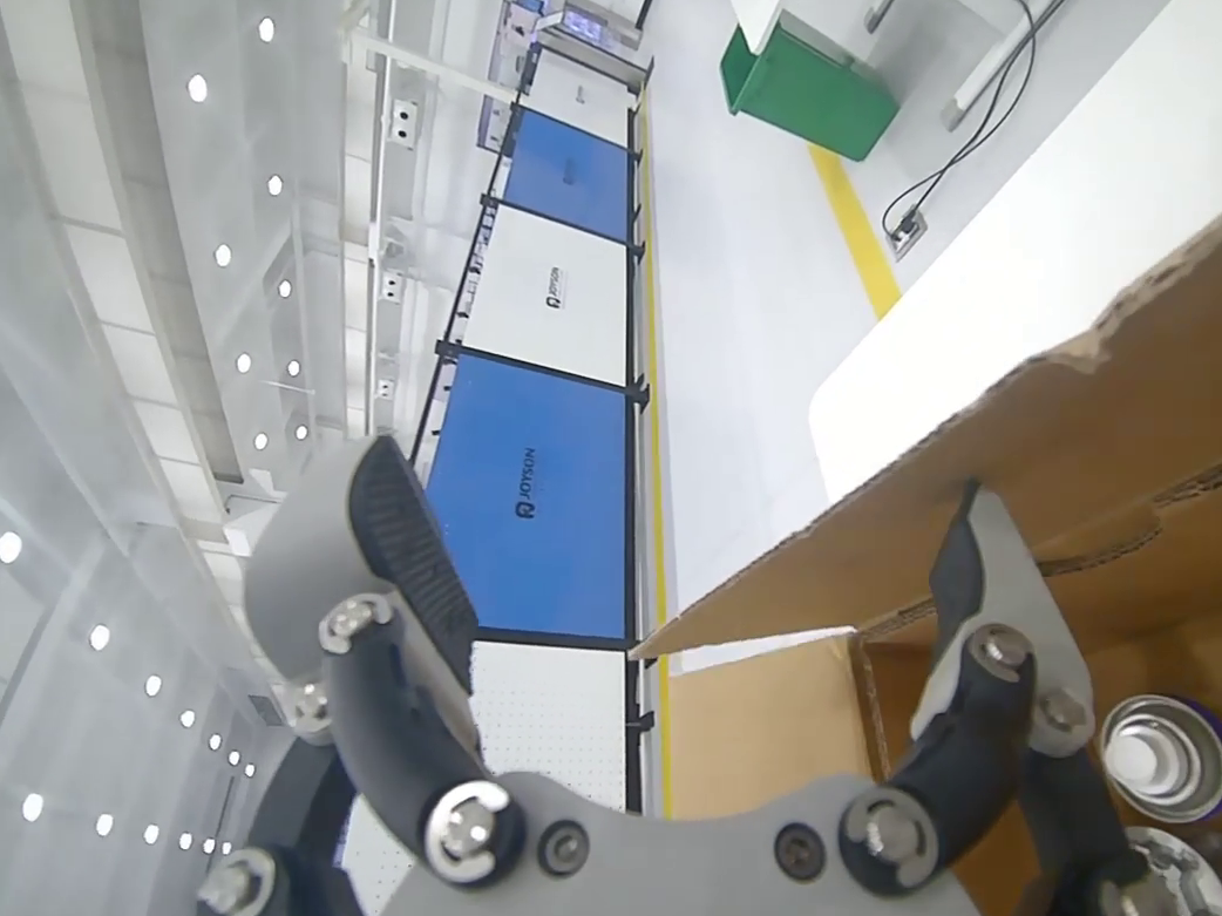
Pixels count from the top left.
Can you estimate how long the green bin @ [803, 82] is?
about 0.541m
